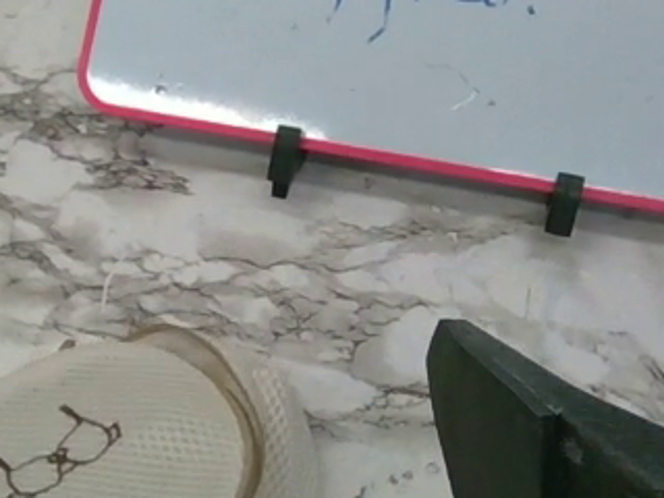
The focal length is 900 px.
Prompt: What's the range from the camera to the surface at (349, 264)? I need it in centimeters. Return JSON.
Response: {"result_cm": 49.1}

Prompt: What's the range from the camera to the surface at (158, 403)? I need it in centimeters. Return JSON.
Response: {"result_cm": 39.6}

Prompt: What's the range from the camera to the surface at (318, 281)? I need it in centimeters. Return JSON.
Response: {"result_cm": 48.6}

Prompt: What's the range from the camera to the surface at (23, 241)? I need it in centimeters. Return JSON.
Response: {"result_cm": 51.3}

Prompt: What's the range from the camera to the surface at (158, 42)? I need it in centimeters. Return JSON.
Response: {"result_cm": 50.5}

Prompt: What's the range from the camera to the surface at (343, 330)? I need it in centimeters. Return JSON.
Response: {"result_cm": 47.1}

